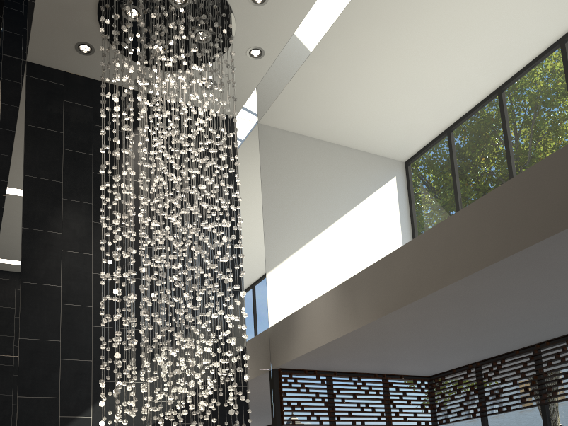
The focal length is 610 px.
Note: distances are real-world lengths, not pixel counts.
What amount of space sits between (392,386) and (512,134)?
3.23 metres

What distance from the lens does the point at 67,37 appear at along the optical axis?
6.76 meters

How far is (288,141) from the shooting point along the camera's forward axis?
8282mm

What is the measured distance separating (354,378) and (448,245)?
3.15 meters

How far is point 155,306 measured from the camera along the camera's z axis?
235 inches

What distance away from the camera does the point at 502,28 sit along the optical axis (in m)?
6.94

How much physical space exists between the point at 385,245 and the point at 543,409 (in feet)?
10.2

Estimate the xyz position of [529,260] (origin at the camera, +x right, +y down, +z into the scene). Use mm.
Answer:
(1638, 306, 4096)

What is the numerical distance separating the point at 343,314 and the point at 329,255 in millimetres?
2243

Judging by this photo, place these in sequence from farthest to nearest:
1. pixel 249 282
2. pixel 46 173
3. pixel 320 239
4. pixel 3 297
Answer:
pixel 320 239, pixel 249 282, pixel 46 173, pixel 3 297

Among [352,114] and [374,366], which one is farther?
[352,114]

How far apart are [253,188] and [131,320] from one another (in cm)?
325

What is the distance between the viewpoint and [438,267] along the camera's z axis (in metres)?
4.59

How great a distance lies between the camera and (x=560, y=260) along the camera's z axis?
162 inches

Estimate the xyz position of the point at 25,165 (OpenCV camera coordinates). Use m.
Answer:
(-2.58, -0.43, 6.50)

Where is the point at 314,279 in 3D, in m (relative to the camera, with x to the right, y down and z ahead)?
(0.37, 0.79, 7.57)

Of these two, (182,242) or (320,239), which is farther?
(320,239)

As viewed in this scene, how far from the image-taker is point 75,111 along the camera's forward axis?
7.03 metres

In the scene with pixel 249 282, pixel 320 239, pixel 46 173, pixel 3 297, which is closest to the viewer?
pixel 3 297

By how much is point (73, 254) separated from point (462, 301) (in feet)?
12.6

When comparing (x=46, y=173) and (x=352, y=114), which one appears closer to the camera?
(x=46, y=173)

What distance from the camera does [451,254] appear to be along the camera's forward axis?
4500 millimetres

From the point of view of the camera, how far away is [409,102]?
7958 mm
